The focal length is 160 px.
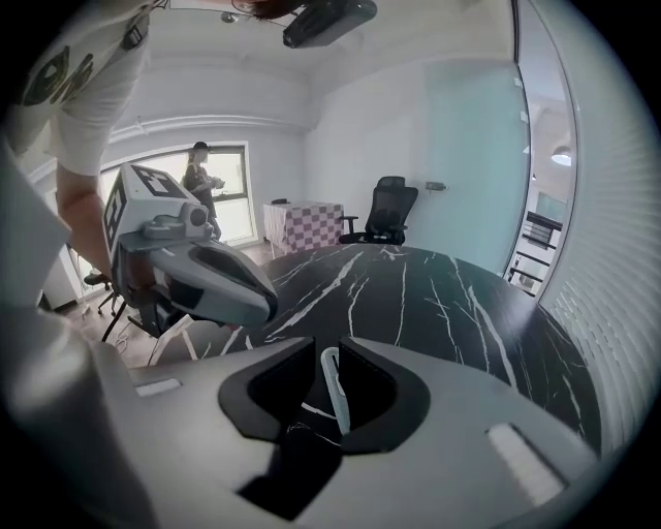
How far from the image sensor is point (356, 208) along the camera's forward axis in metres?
2.10

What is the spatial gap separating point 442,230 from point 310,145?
2541 mm

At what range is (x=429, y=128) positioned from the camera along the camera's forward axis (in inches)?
43.44

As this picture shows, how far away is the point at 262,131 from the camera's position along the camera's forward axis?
209.6 centimetres

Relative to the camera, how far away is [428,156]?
1.23 metres

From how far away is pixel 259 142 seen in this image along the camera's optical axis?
215.0 centimetres

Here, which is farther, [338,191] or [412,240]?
[338,191]

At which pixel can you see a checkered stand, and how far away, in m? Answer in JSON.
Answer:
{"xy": [305, 222], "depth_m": 1.402}

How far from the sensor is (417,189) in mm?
1390

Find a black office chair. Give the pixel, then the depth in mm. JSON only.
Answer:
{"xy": [391, 207], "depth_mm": 1578}

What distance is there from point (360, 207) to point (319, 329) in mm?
2037

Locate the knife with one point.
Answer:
[333,387]

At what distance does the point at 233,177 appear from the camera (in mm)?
2334

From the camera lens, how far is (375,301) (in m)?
0.29

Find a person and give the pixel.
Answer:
(202,176)

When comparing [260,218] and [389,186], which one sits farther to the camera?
[260,218]

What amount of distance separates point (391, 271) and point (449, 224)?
1388 millimetres

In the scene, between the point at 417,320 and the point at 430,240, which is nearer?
the point at 417,320

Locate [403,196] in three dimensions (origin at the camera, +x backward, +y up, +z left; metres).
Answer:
(-1.459, 0.666, -0.731)

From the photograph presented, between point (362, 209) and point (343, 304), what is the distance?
1.97 meters

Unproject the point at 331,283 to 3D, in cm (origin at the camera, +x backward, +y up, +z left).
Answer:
(-34.4, -4.9, 0.2)
